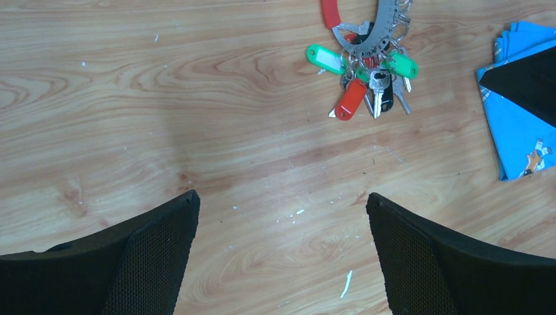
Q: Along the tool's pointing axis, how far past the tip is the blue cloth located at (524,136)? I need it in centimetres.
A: Looks like 19.7 centimetres.
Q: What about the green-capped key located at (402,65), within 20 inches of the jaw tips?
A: yes
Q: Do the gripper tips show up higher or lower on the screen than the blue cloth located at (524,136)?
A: In the 2D image, the gripper tips appear lower than the blue cloth located at (524,136).
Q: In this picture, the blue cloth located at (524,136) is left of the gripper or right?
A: Pretty sure it's right.
